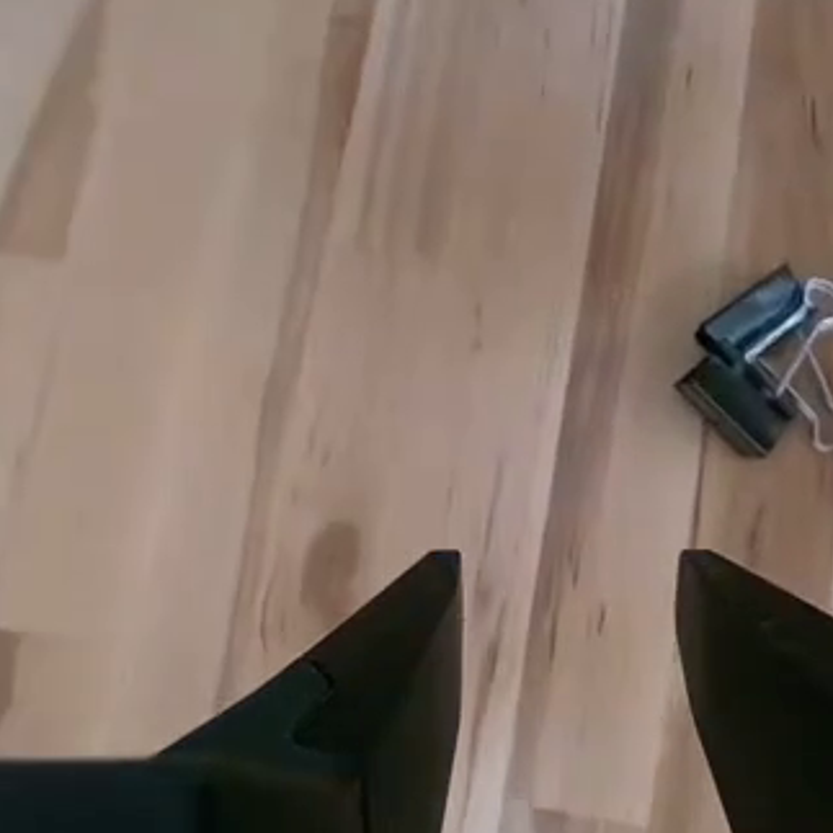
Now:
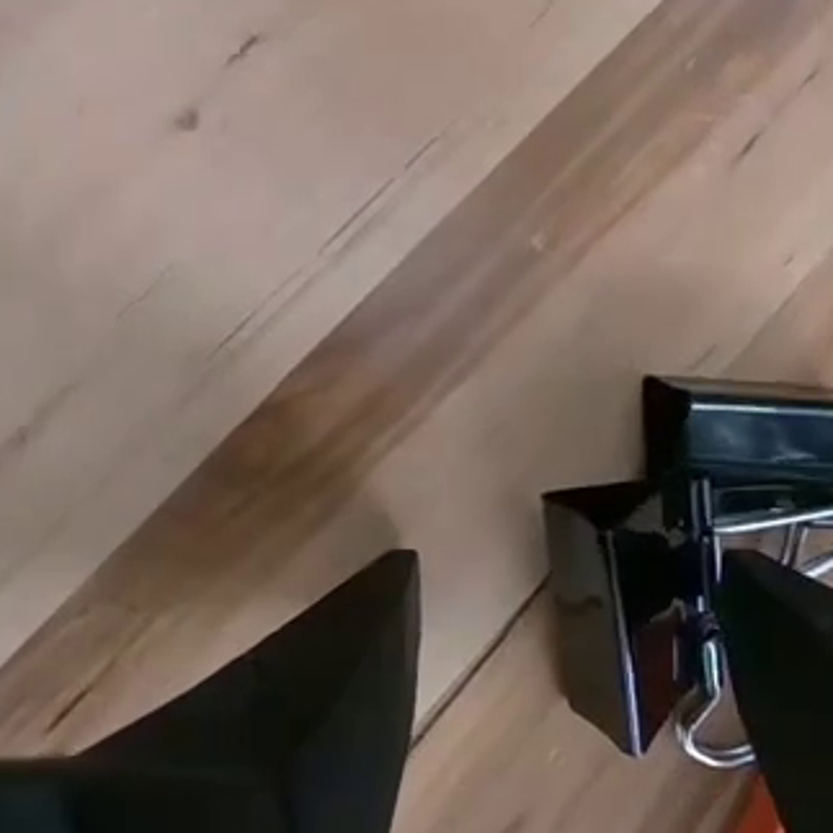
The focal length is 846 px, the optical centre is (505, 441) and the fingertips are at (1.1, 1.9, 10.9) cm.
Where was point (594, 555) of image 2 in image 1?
[702, 397]
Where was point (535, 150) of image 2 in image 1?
[593, 265]
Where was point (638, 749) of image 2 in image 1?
[771, 448]
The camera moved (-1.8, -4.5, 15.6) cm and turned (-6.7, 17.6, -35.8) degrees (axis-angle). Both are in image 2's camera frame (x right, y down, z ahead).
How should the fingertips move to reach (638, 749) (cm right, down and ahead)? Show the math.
In image 1: (771, 448)
Lens distortion: small
Without the rotation = (771, 448) rotated by (6.7, -17.6, 35.8) degrees = (496, 427)
Shift in y = 427 − 749 = -322 px
Pixels from centre = 427 − 441 = -14 px
Depth = (focal length × move down − pixels from centre × move ahead) ÷ shift = (846 × (-4.5) − (-14) × 15.6) ÷ (-322) = (-3807 − (-218.4)) ÷ (-322) = -3588.6 ÷ (-322) = 11.1 cm
Right of the camera = (x − centre x) × depth ÷ focal length = (638 − 505) × 11.1 ÷ 846 = 1.7 cm
Down from the camera = (y − centre y) × depth ÷ focal length = (749 − 441) × 11.1 ÷ 846 = 4.0 cm
Offset = (right, down, depth) − fingertips = (1.7, 4.0, 11.1) − (1.1, 1.9, 10.9) = (0.6, 2.1, 0.2) cm
Is that point where the fingertips would close? no
